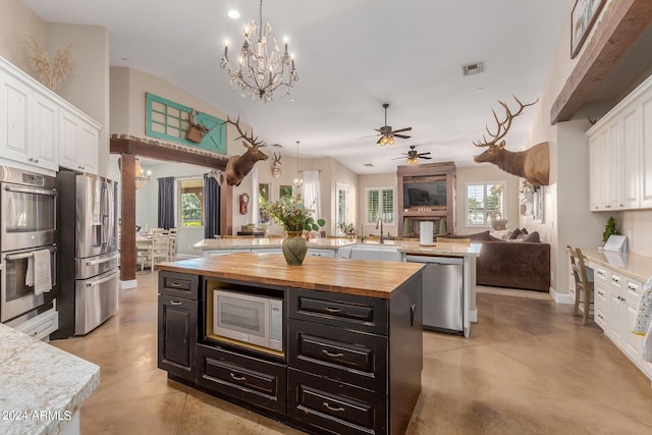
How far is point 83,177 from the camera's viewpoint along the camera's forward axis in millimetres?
3301

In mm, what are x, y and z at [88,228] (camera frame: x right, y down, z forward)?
(-2477, 117, 3350)

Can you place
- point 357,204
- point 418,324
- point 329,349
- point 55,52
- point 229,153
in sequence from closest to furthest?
point 329,349
point 418,324
point 55,52
point 229,153
point 357,204

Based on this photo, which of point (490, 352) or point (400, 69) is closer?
point (490, 352)

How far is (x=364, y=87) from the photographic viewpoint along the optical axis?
5422 mm

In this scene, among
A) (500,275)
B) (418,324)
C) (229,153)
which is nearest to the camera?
(418,324)

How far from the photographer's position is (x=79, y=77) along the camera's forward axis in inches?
163

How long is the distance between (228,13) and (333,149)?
544 cm

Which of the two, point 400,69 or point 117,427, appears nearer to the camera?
point 117,427

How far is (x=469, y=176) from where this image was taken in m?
10.8

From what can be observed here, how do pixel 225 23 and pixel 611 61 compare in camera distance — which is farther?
pixel 225 23

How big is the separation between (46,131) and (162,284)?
6.89 ft

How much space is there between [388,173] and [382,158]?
2055mm

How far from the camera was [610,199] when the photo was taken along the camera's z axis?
3627 millimetres

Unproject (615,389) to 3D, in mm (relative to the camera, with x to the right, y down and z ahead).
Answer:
(2077, 1234, 2305)

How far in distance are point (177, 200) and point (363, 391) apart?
8.91 meters

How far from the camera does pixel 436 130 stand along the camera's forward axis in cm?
736

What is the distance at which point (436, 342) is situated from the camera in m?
3.19

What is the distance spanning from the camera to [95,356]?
2.88m

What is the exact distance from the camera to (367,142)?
845 cm

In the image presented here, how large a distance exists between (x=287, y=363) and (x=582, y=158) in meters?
4.82

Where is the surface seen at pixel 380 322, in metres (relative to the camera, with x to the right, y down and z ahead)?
(0.27, 0.52, 1.59)

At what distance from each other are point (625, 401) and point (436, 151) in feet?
25.3
